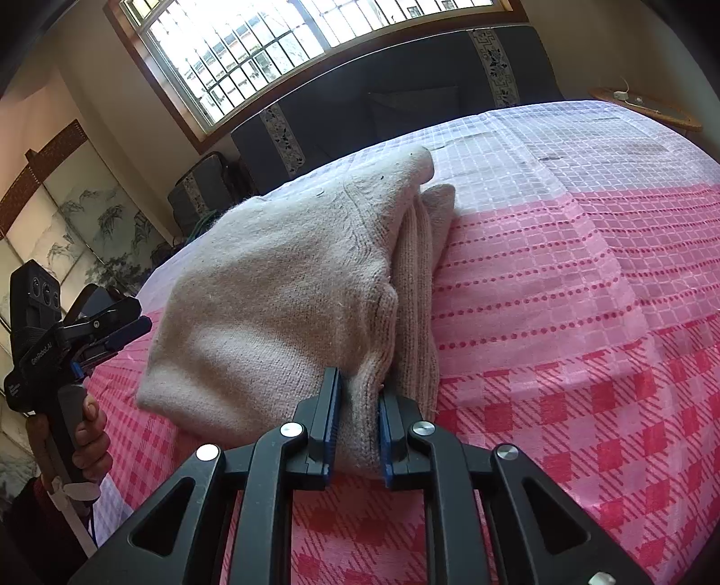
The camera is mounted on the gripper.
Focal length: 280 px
**Please report the distance between the lens and the spot at x=390, y=524.**
9.2 cm.

**From where the camera is, is the spot at x=535, y=290 the more distant one compared to the spot at x=232, y=197?**
No.

**How big is the depth gap between the spot at x=528, y=273 and the spot at x=375, y=339?**
3.0 cm.

**What's the depth to the spot at x=460, y=418?**
11.3 cm.

**How much distance lies between the spot at x=375, y=339 and the spot at x=528, y=273, point to point?**
10.4 cm.

**Under 6 cm from the camera, the spot at x=250, y=392?**
No.

**How far is the spot at x=232, y=197 located from the spot at x=535, y=290?**
160.1 cm.

**Based on this photo, what's the distance between the spot at x=250, y=392 and the spot at x=390, y=524?**
9.4 cm.

